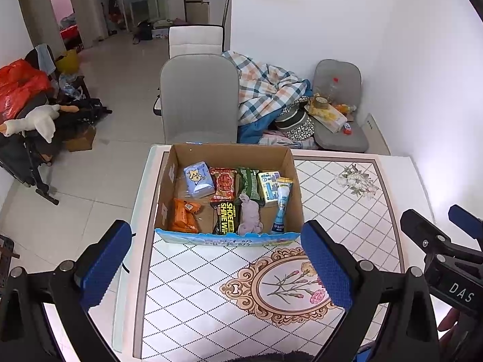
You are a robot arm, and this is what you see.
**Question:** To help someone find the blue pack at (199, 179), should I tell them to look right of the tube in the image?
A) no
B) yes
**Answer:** A

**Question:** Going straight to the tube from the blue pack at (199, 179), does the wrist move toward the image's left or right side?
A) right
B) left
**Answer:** A

